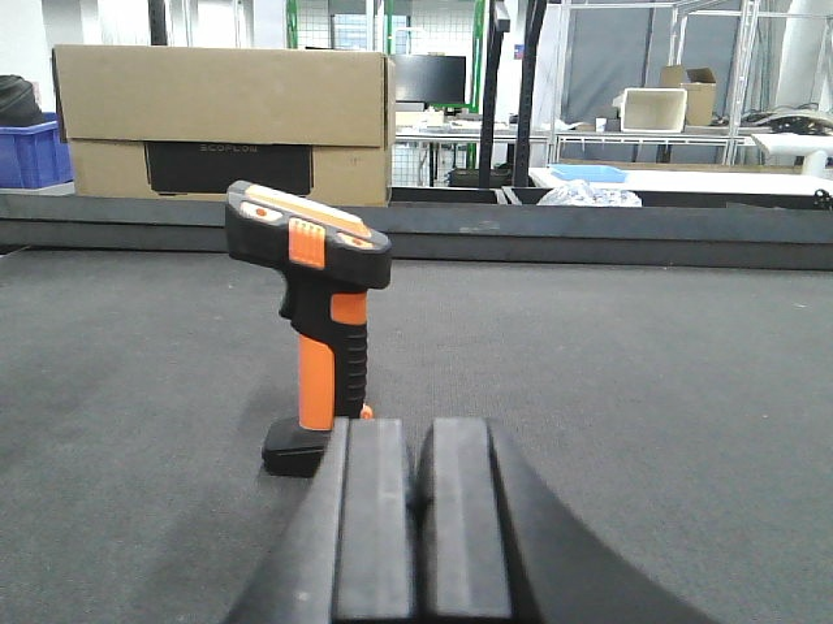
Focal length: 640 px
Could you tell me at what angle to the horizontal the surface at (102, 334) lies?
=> Around 0 deg
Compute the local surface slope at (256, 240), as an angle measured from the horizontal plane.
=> Around 88 deg
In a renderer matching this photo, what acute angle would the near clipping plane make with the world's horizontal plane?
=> Around 71 deg
